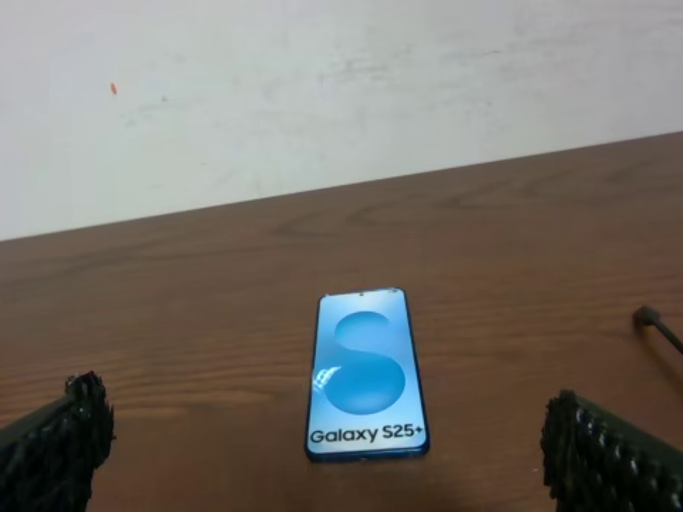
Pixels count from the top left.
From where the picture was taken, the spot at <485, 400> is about 30 cm away.
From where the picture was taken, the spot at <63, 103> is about 52 cm away.
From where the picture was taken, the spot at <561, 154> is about 62 cm away.
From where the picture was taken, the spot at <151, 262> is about 50 cm away.
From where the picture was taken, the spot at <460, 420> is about 29 cm away.
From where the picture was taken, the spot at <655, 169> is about 55 cm away.
